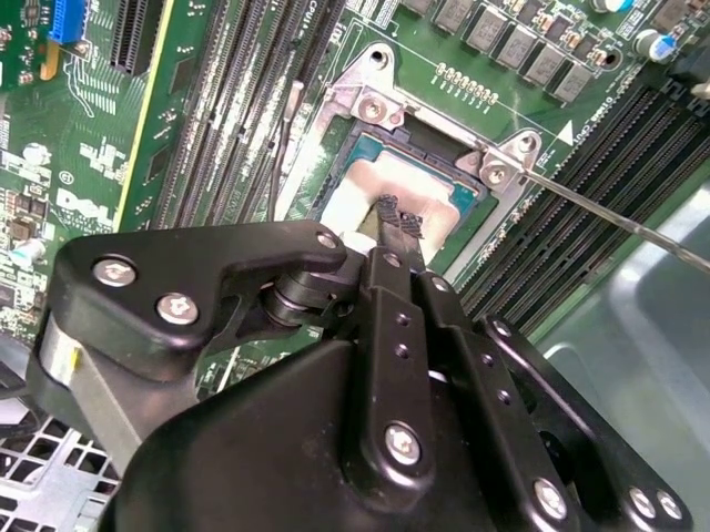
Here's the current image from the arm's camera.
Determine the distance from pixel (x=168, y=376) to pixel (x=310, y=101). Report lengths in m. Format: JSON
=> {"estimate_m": 0.100}
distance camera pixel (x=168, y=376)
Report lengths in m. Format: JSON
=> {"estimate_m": 0.069}
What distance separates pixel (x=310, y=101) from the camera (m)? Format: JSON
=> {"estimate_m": 0.139}
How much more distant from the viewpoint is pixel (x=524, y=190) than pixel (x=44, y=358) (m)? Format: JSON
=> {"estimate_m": 0.080}
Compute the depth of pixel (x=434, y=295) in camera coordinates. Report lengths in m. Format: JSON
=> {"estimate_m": 0.117}
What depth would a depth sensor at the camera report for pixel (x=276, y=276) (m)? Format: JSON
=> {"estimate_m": 0.108}
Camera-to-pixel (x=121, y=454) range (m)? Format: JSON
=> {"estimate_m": 0.062}
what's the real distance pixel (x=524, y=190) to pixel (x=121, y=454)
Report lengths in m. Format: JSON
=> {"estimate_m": 0.141}
